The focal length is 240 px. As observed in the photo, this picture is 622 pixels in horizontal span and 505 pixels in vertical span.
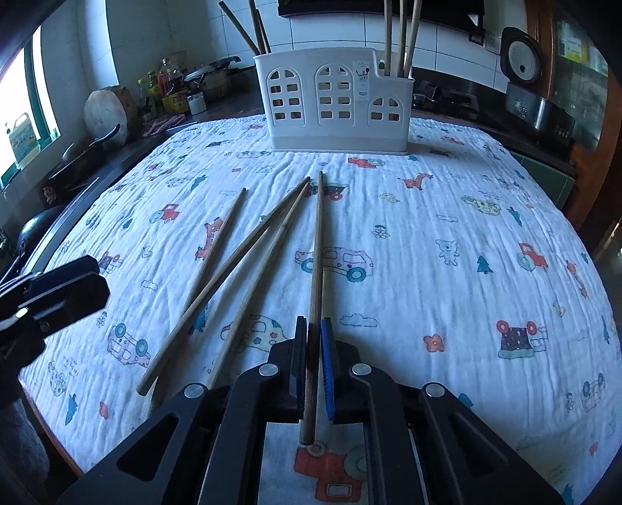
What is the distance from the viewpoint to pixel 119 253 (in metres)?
0.199

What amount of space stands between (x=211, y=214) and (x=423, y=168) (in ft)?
0.802

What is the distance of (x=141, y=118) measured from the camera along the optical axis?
24.76 inches

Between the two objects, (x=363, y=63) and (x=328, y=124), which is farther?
(x=328, y=124)

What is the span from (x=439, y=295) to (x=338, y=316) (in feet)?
0.225

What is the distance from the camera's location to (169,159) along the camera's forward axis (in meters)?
0.362

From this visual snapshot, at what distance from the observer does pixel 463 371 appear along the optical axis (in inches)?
4.18

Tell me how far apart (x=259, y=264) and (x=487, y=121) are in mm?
889

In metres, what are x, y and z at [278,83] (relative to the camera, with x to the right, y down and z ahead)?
(-0.038, -0.220, 0.229)

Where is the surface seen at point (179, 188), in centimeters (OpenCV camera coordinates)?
(-16.9, -9.8, 26.5)

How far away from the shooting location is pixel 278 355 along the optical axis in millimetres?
91

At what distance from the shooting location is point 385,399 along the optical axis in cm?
6.4

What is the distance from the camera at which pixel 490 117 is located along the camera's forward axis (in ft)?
1.899

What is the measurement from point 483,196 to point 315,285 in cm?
22.1

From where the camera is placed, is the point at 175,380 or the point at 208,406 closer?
the point at 208,406

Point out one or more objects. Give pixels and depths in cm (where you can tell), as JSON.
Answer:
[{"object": "white utensil holder", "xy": [334, 108], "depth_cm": 24.4}, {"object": "printed tablecloth", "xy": [446, 202], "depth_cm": 20.2}, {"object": "rice cooker", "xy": [540, 104]}]

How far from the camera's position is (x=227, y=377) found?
0.118 m

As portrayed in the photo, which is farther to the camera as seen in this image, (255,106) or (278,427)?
(255,106)
